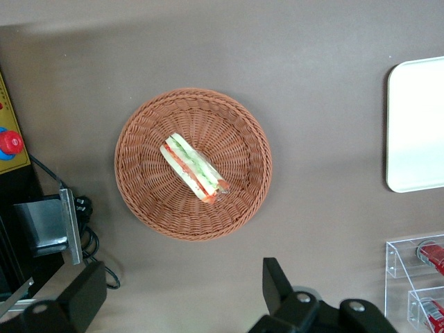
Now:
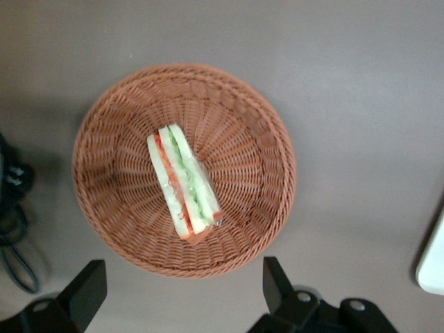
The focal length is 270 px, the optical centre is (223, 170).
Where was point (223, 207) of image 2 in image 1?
[227, 180]
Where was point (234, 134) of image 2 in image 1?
[217, 126]
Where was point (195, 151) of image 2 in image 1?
[195, 146]
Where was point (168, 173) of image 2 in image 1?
[180, 165]
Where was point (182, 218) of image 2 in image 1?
[199, 188]
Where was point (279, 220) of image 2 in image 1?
[267, 174]
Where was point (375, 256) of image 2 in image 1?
[351, 180]
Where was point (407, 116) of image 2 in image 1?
[333, 72]
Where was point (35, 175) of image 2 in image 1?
[91, 201]
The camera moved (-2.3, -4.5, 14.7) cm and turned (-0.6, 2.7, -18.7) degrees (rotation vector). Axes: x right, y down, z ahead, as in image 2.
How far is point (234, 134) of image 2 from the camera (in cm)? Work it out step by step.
Match in image 1: (217, 126)
Lens distortion: small
With the camera's turn undone = (217, 126) rotated by (0.6, -2.7, 18.7) degrees = (219, 121)
Parallax in x = 219 - 234 = -15 px
Pixels from centre = 219 - 223 = -4 px
Depth = (focal length * move right - pixels from centre * move ahead) / parallax = (270 * (-2.3) - (-4) * 14.7) / (-15) = (-621 - (-58.8)) / (-15) = -562.2 / (-15) = 37.5 cm
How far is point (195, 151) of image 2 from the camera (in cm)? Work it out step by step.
Match in image 1: (195, 146)
Lens distortion: small
With the camera's turn undone = (195, 146) rotated by (0.6, -2.7, 18.7) degrees = (192, 133)
Parallax in y = 133 - 151 = -18 px
Pixels from centre = 133 - 170 = -37 px
Depth = (focal length * move down - pixels from centre * move ahead) / parallax = (270 * (-4.5) - (-37) * 14.7) / (-18) = (-1215 - (-543.9)) / (-18) = -671.1 / (-18) = 37.3 cm
